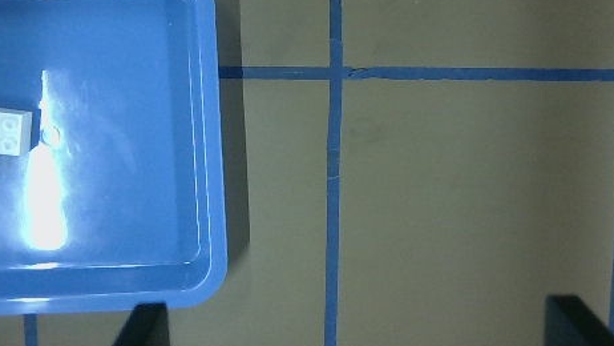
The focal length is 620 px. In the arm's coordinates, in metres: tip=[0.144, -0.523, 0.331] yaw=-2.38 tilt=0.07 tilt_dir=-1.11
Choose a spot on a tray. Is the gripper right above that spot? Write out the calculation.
Tray: pixel (101, 218)
Spot straight below the gripper: (314, 144)
Offset right in the picture ≈ -0.173 m
Offset up in the picture ≈ -0.056 m
Picture right, in the arm's axes = (cos(yaw), sin(yaw)) = (cos(-2.38), sin(-2.38)) = (-0.724, -0.690)
Picture up, in the arm's axes = (-sin(yaw), cos(yaw)) = (0.690, -0.724)
Move = offset right × picture right + offset up × picture up = -0.173 × (-0.724, -0.690) + (-0.056) × (0.690, -0.724) = (0.087, 0.160) m
Goal = tip + move = (0.144, -0.523) + (0.087, 0.160) = (0.231, -0.363) m
Distance to move = √(0.087² + 0.160²) = 0.182 m
Lined up (within 0.02 m)? 0.182 ≥ 0.02, so no
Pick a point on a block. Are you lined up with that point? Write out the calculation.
Block: pixel (4, 128)
Spot straight below the gripper: (314, 144)
Offset right in the picture ≈ -0.237 m
Offset up in the picture ≈ 0.021 m
Picture right, in the arm's axes = (cos(yaw), sin(yaw)) = (cos(-2.38), sin(-2.38)) = (-0.724, -0.690)
Picture up, in the arm's axes = (-sin(yaw), cos(yaw)) = (0.690, -0.724)
Move = offset right × picture right + offset up × picture up = -0.237 × (-0.724, -0.690) + 0.021 × (0.690, -0.724) = (0.186, 0.148) m
Goal = tip + move = (0.144, -0.523) + (0.186, 0.148) = (0.330, -0.375) m
Distance to move = √(0.186² + 0.148²) = 0.238 m
Lined up (within 0.02 m)? 0.238 ≥ 0.02, so no
